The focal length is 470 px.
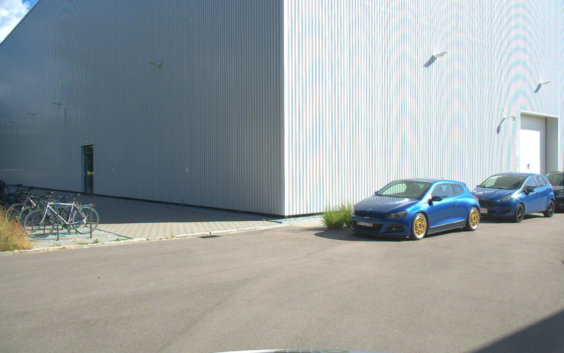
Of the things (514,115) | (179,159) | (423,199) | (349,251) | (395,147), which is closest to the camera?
(349,251)

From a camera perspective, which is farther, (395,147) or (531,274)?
(395,147)

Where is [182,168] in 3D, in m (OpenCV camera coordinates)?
(-4.36, -0.22, 19.90)

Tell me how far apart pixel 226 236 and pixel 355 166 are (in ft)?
21.0

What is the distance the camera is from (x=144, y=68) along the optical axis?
22.6 meters

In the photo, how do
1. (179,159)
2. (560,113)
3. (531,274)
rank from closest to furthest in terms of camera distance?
(531,274), (179,159), (560,113)

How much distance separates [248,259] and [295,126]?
23.6ft

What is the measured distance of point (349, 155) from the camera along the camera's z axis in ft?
54.5

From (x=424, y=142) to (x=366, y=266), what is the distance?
12627 mm

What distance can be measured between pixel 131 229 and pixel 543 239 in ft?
35.4

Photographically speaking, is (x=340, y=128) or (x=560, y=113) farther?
(x=560, y=113)

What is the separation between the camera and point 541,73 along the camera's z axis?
26.8m

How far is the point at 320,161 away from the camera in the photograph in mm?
15747

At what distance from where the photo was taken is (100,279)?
683cm

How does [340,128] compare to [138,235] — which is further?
[340,128]

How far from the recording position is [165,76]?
2097 cm

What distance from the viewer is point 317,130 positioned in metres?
15.6

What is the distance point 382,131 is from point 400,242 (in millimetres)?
7682

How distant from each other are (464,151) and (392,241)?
40.1 ft

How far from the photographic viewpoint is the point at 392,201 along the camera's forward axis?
11.5 meters

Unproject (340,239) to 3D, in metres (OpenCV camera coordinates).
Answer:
(1.27, 1.48, 11.15)

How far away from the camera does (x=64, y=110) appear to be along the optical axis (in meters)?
33.0

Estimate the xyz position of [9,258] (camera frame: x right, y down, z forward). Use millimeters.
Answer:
(-5364, 1557, 9180)
